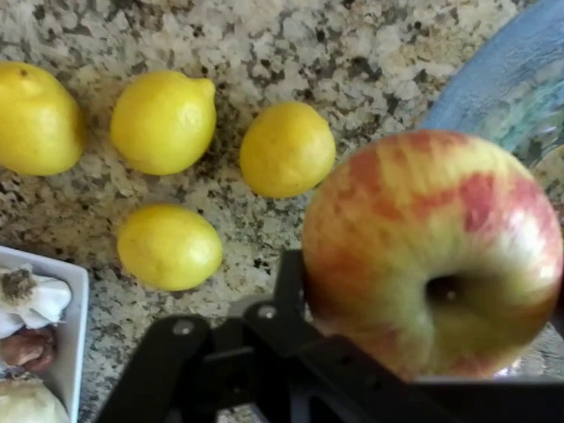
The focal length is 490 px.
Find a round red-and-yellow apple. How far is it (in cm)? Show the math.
Location: (432, 243)
Edge pixels: (304, 257), (563, 250)
Span in pixels = √((563 − 304)² + (257 − 250)²) = 259 px
True span ≈ 7.6 cm
Distance = focal length × true span ÷ span in pixels = 490 × 7.6 ÷ 259 = 14.4 cm
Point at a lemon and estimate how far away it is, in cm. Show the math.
Location: (165, 110)
Edge pixels: (151, 173), (175, 71)
Span in pixels = √((175 − 151)² + (173 − 71)²) = 105 px
True span ≈ 6.3 cm
Distance = focal length × true span ÷ span in pixels = 490 × 6.3 ÷ 105 = 29.4 cm
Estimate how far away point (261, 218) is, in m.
0.362
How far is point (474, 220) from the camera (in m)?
0.129
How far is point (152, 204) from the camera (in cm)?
33.2
